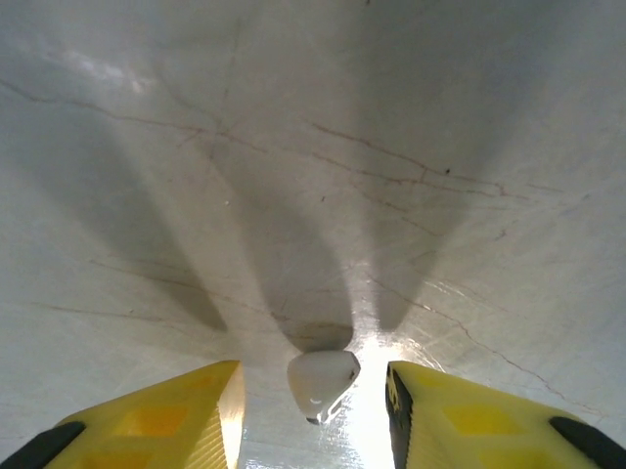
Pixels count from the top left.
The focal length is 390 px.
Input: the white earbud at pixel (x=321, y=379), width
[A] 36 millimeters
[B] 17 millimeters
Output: [B]
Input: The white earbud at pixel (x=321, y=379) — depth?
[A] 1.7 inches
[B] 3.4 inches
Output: [B]
